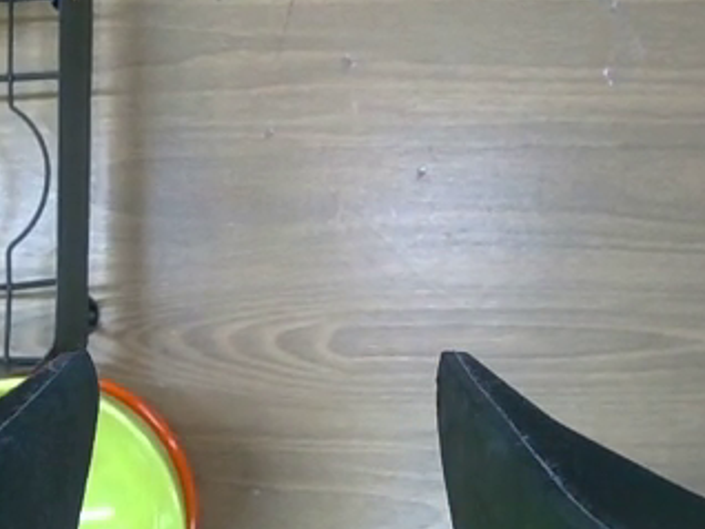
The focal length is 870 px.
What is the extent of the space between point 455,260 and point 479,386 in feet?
0.882

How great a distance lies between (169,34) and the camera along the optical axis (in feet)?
1.294

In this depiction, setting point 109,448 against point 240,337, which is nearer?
point 109,448

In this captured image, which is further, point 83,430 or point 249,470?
point 249,470

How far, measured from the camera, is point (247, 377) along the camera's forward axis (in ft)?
1.265

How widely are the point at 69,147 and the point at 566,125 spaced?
0.216 meters

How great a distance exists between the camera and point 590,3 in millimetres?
399

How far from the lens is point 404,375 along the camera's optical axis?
0.387 m

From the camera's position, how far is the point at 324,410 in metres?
0.385

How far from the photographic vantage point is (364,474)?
0.384 meters

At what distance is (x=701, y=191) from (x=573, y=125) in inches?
2.51

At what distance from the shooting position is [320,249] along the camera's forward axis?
0.390m

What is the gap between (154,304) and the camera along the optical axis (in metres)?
0.387

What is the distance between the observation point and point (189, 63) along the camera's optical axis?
39.4 cm

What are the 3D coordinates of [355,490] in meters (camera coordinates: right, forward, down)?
(0.001, 0.384, 0.099)

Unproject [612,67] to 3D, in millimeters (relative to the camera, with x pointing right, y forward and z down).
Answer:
(116, 397, -89)

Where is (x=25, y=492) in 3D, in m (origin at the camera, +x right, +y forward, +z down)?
(-0.041, 0.107, 0.029)

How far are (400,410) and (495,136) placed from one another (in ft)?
0.425

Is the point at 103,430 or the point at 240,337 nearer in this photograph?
the point at 103,430

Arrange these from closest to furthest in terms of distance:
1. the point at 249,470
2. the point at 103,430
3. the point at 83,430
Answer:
the point at 83,430
the point at 103,430
the point at 249,470

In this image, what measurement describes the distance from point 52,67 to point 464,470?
1.087 ft

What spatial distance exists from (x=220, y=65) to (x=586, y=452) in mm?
327

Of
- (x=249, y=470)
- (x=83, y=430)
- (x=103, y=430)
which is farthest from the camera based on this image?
(x=249, y=470)
